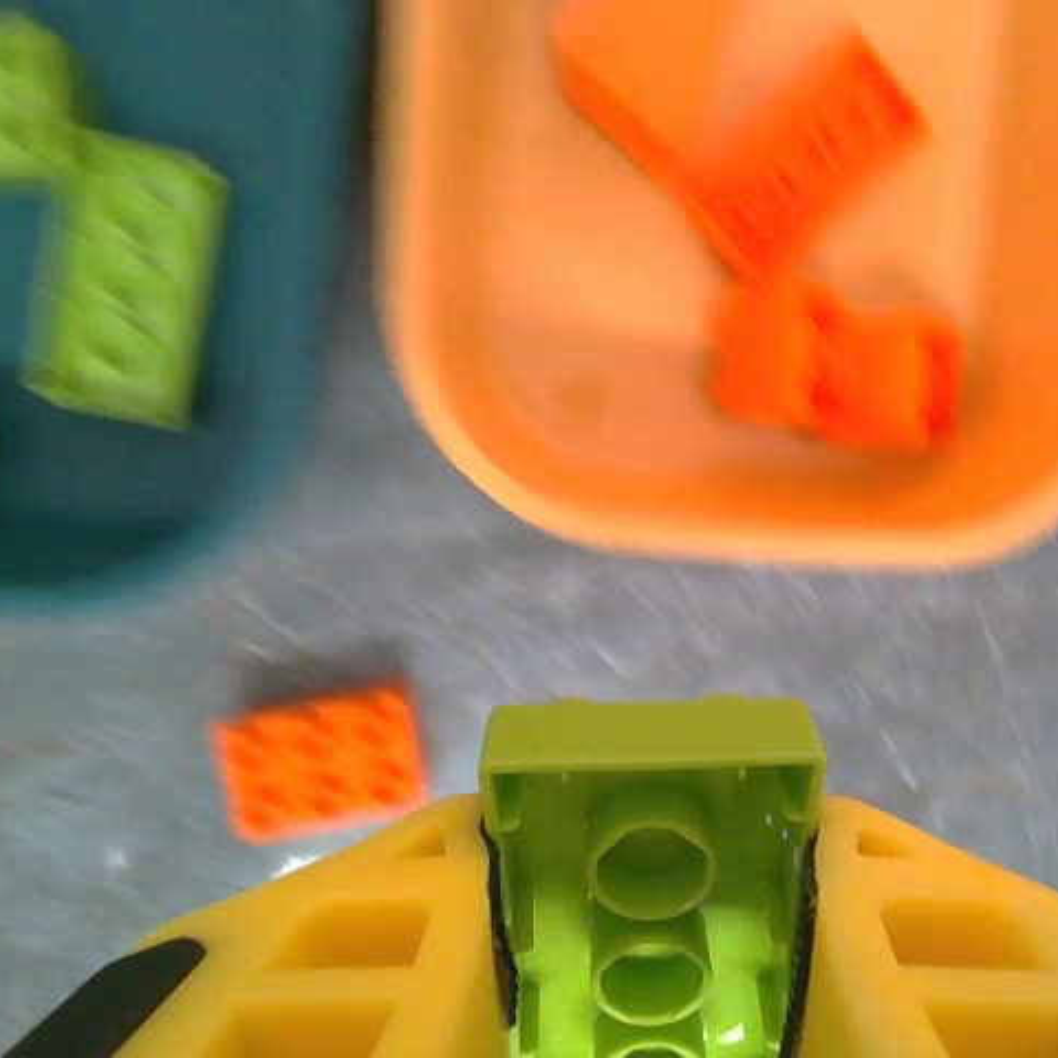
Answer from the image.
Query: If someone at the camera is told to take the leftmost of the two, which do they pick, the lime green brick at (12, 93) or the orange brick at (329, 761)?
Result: the lime green brick
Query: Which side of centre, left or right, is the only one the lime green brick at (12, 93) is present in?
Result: left
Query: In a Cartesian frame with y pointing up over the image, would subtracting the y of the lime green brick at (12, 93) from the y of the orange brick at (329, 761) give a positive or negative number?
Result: negative
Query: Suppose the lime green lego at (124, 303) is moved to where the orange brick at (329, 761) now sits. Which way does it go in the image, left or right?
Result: right
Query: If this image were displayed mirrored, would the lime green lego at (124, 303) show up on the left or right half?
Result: right
